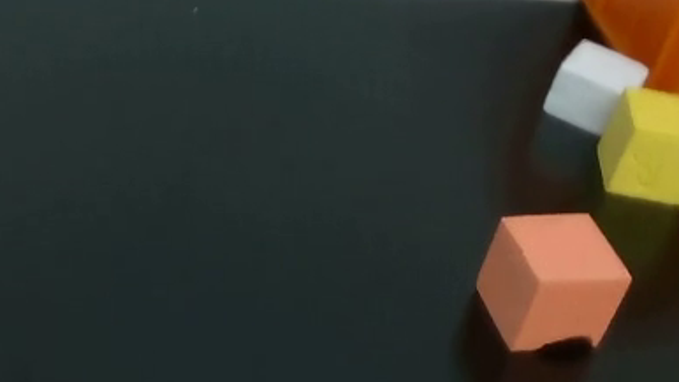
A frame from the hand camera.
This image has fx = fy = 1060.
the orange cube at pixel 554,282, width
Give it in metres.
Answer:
Approx. 0.058 m
